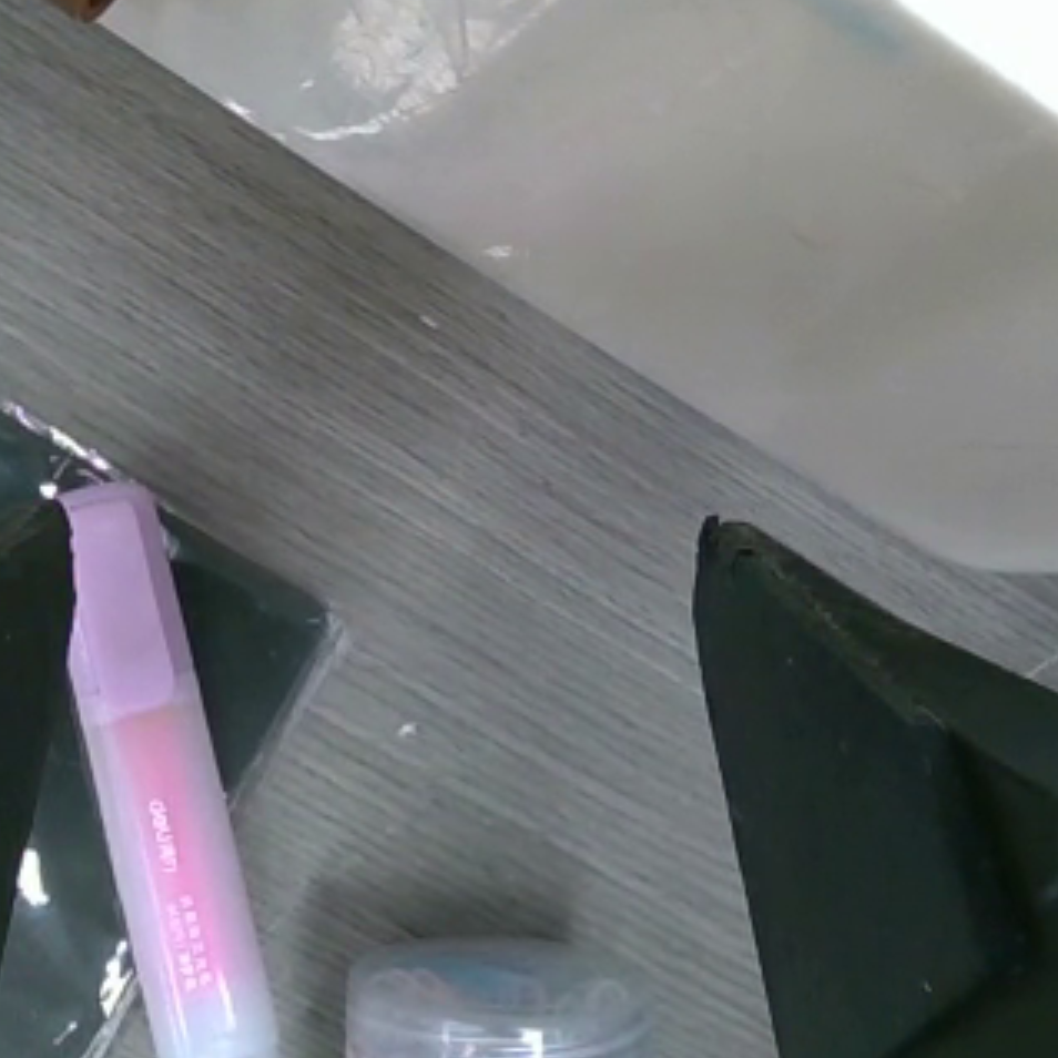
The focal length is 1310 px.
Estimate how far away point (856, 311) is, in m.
0.109
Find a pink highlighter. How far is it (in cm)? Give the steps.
Pixel: (138, 690)
Edge pixels: (100, 803), (217, 776)
Span in pixels = √((217 − 100)² + (803 − 776)²) = 120 px
True span ≈ 2.3 cm
Depth = focal length × true span ÷ span in pixels = 1310 × 2.3 ÷ 120 = 25.1 cm
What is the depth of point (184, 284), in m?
0.287
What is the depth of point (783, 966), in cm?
11.6
